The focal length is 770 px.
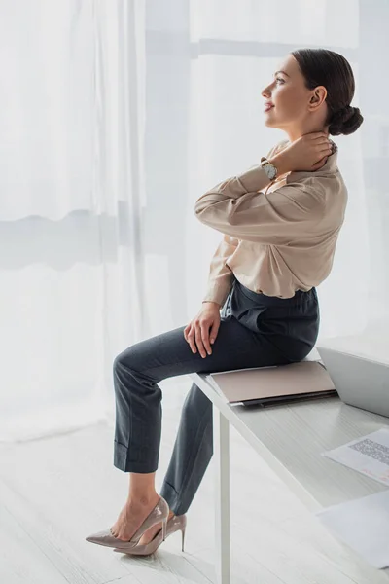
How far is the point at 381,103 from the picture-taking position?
3369mm

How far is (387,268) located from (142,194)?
123 cm

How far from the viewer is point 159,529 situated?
2021mm

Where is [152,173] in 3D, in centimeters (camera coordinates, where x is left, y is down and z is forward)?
(16, -45, 296)

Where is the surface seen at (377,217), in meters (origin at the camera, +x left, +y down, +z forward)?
(-0.82, -0.33, 3.44)

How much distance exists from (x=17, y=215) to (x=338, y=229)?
1.39 meters

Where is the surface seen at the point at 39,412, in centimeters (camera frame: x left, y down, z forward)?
(59, 46, 295)

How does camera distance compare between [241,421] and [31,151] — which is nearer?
[241,421]

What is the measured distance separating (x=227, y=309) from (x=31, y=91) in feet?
4.21

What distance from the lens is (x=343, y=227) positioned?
3.39m

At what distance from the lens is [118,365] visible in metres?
1.86

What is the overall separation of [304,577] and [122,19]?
6.49 feet

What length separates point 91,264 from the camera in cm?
294

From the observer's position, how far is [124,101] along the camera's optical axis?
9.34 feet

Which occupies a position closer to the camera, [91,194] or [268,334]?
[268,334]

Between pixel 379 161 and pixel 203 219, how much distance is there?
1889mm

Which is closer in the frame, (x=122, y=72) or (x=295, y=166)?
(x=295, y=166)

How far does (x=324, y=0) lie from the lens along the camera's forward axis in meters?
3.18

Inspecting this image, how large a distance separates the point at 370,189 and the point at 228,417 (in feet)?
7.17

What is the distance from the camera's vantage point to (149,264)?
9.95 feet

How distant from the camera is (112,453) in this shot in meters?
2.72

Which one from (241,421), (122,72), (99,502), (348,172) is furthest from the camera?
(348,172)

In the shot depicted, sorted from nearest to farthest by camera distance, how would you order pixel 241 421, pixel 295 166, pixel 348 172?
1. pixel 241 421
2. pixel 295 166
3. pixel 348 172
